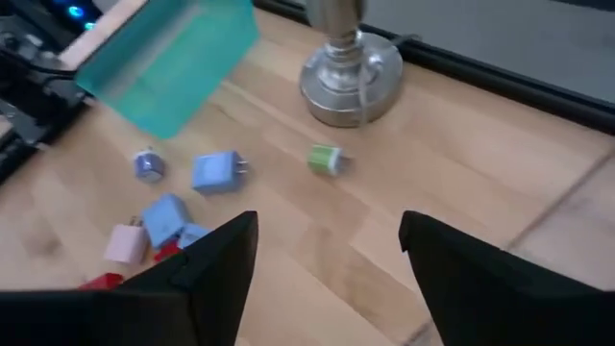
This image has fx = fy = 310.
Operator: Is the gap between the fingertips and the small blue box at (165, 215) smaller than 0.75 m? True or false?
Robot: True
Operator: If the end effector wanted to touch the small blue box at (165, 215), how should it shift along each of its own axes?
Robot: Left by 0.181 m, down by 0.127 m and forward by 0.238 m
